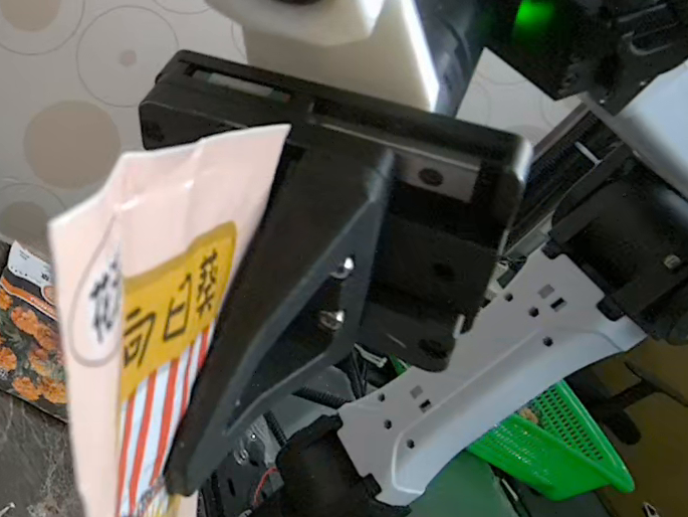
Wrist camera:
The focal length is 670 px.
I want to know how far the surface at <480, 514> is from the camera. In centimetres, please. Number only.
97.4

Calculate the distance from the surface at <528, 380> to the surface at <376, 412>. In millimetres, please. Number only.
100

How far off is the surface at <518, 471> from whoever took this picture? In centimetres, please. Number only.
108.9

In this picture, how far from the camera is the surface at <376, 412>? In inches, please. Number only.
21.2

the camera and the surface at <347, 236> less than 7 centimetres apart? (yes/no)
No

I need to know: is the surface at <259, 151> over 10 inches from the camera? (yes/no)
No

